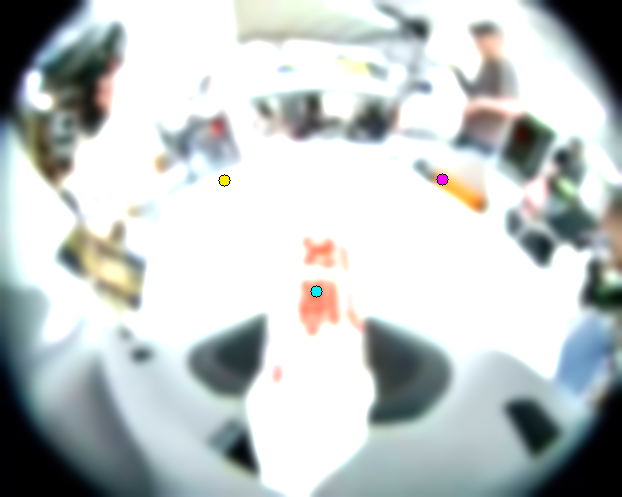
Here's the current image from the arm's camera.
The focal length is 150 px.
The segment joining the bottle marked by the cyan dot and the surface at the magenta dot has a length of 46 inches.
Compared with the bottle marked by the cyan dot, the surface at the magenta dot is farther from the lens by 26 inches.
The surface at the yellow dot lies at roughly 14 inches from the camera.
